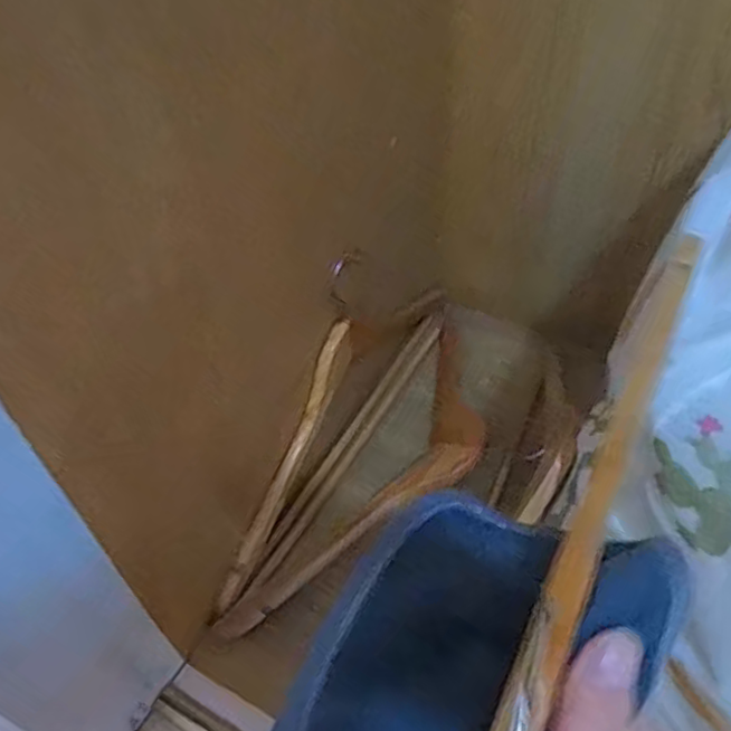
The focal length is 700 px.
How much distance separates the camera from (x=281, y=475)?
60.1 centimetres

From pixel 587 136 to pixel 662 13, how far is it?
115 mm

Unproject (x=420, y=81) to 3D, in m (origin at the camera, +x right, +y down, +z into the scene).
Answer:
(0.045, -0.231, 0.571)

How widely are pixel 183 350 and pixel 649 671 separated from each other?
313mm

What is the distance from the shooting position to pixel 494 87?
0.617 m

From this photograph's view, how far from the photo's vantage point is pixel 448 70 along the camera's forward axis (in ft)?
1.995

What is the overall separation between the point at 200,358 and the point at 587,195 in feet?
1.333

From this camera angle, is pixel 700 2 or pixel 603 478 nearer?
pixel 603 478

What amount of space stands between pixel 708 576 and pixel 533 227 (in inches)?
17.76

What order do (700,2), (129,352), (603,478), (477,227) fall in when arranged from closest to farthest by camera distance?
1. (603,478)
2. (129,352)
3. (700,2)
4. (477,227)

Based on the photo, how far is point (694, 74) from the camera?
1.770ft

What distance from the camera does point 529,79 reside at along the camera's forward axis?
600 millimetres

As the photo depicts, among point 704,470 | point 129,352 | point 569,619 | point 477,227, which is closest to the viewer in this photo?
point 569,619

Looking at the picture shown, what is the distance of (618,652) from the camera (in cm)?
20.5

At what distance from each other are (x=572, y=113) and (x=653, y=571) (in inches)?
19.43

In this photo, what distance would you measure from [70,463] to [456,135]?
461 mm

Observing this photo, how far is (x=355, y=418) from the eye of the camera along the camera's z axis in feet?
2.320

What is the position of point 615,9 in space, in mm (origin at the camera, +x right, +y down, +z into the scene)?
(191, -272, 537)

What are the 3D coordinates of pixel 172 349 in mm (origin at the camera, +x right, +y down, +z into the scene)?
(-116, -10, 423)

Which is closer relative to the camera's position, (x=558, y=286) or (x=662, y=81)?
(x=662, y=81)

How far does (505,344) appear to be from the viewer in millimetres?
793

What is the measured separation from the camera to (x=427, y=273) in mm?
747

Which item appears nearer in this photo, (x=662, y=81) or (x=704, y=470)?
(x=704, y=470)
